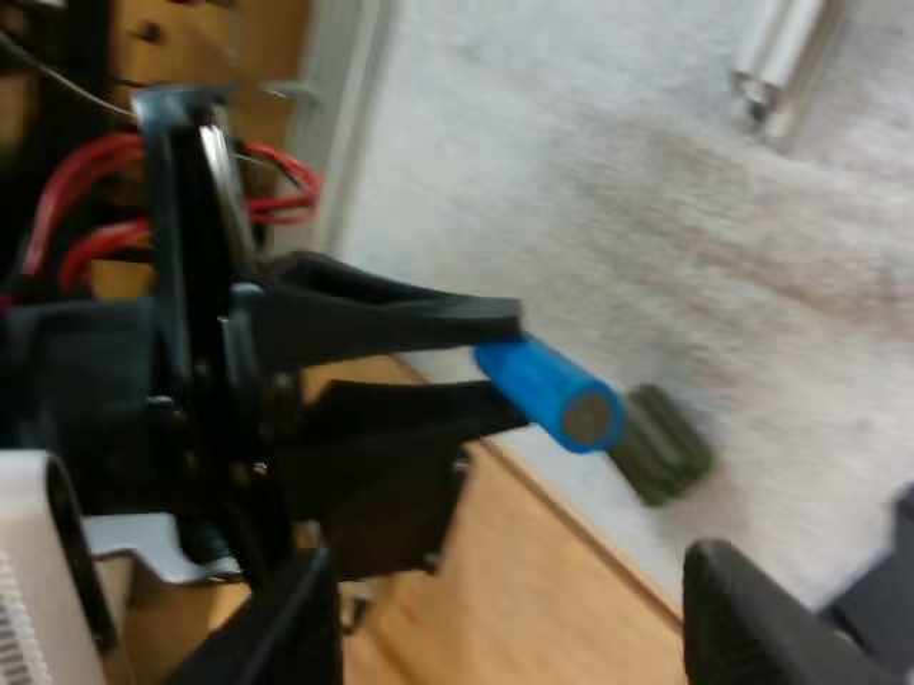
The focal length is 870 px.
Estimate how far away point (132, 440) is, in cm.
22.1
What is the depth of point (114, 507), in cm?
23.1
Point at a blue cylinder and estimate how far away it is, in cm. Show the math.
Location: (576, 407)
Opposite edges: (529, 417), (572, 362)
Apparent size = sqrt((572 - 529)**2 + (417 - 362)**2) = 70 px
Physical size ~ 1.7 cm
Depth = focal length * physical size / apparent size = 870 * 1.7 / 70 = 21.1 cm
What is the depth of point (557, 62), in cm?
47.0
